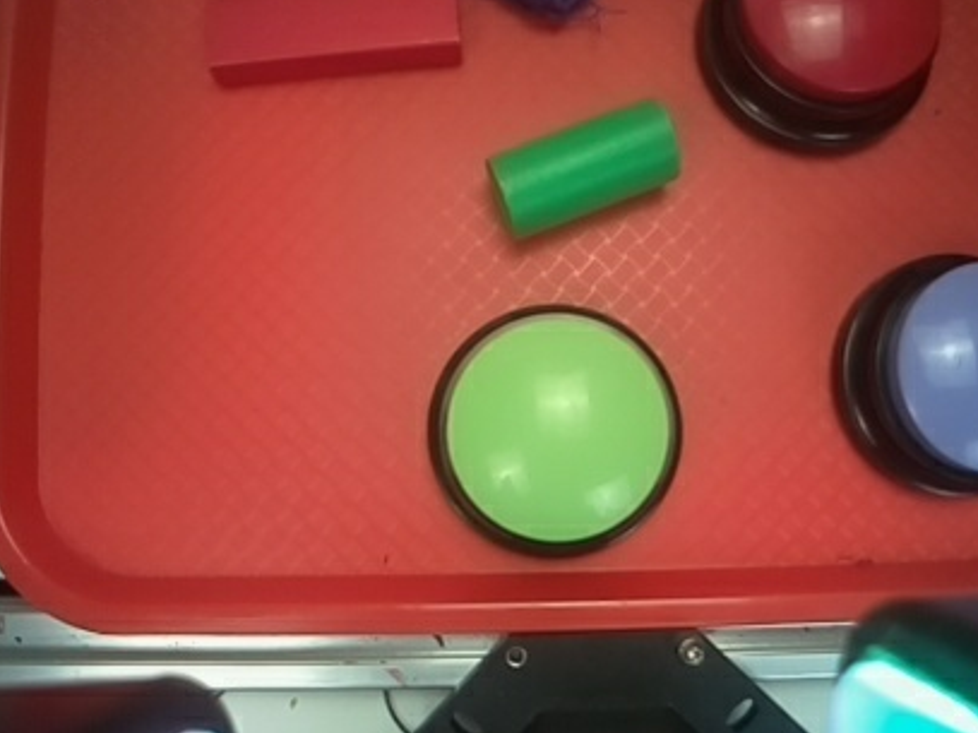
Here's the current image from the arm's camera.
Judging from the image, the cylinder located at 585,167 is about 6 cm long.
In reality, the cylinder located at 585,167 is 3 cm wide.
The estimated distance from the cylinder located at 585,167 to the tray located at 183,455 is 17 cm.
